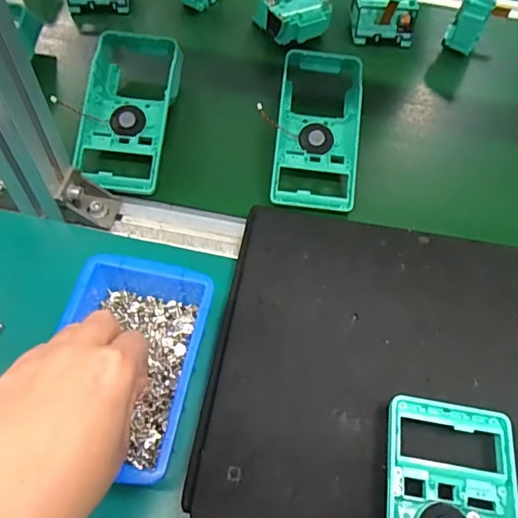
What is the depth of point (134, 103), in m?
0.457
